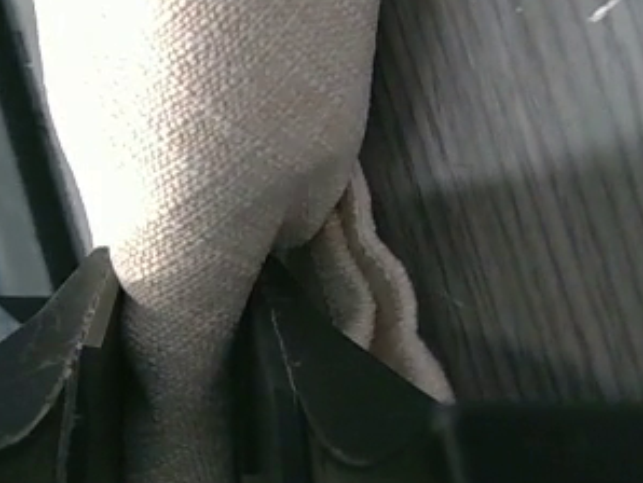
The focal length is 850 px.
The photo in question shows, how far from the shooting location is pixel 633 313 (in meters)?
0.097

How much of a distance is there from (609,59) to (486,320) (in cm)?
3.9

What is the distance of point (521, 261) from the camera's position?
0.351 feet

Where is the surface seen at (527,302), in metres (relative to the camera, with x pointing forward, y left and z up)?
(0.108, -0.025, -0.007)

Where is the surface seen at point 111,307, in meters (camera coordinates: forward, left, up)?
(0.111, 0.028, -0.009)

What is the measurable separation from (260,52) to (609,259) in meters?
0.045

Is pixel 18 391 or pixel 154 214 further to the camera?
pixel 154 214

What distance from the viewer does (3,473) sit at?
0.046 meters

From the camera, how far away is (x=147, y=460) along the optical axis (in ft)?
0.388

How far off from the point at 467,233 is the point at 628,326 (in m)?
0.023

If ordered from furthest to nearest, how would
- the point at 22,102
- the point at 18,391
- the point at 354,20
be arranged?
the point at 22,102 > the point at 354,20 > the point at 18,391

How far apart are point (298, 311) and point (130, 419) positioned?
0.087 ft

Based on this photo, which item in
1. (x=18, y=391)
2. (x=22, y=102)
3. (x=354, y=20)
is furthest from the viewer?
(x=22, y=102)

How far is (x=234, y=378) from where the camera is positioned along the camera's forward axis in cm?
11.8

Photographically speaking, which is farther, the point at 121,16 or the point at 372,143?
the point at 372,143

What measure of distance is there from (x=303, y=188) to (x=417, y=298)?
0.026 meters

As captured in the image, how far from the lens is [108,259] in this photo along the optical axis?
0.123 metres

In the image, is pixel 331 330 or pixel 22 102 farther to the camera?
pixel 22 102

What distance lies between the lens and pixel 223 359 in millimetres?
115

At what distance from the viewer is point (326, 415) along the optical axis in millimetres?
78

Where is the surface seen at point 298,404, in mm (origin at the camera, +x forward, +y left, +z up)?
(82, 2, -15)

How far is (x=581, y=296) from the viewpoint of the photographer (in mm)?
102
